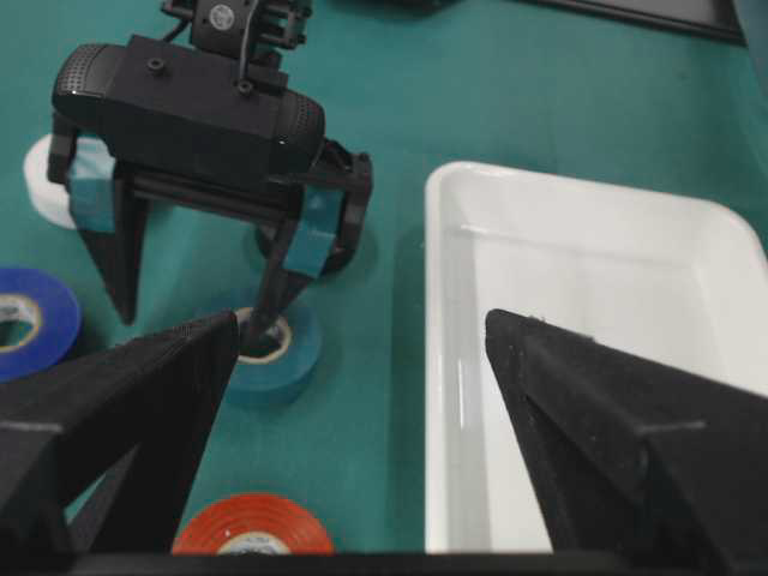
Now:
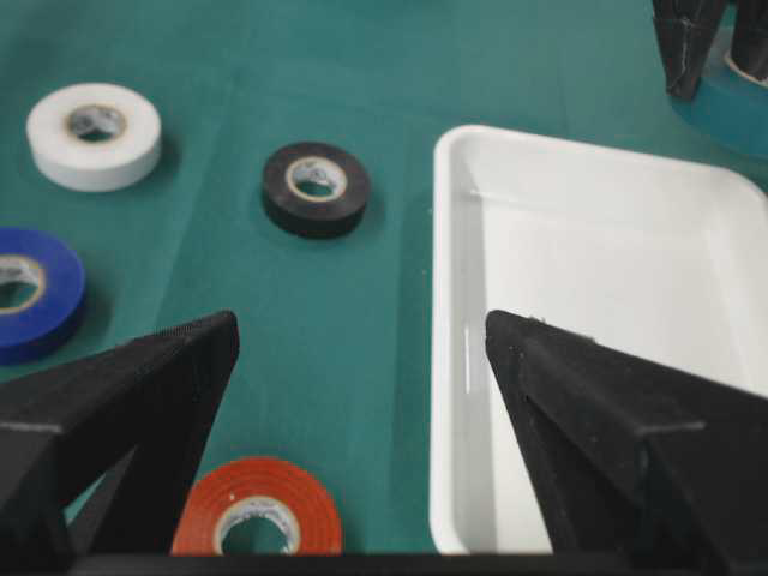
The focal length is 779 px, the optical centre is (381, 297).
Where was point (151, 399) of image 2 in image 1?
on the gripper
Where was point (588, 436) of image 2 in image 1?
on the gripper
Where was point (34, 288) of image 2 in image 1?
[30, 326]
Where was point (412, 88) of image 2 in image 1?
[403, 126]
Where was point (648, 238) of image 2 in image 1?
[638, 270]
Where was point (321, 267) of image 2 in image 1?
[314, 302]
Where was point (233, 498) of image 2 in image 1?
[229, 534]
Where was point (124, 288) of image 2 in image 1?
[119, 326]
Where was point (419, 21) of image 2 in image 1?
[409, 60]
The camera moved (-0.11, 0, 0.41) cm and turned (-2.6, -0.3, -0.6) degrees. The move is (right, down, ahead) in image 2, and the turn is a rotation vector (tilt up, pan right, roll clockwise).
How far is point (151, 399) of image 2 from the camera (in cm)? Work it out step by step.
In image 1: it moves with the camera, so can't triangulate
Depth by eye ≈ 11.0 cm
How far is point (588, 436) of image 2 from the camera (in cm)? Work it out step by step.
In image 1: it moves with the camera, so can't triangulate
Depth by eye ≈ 10.3 cm
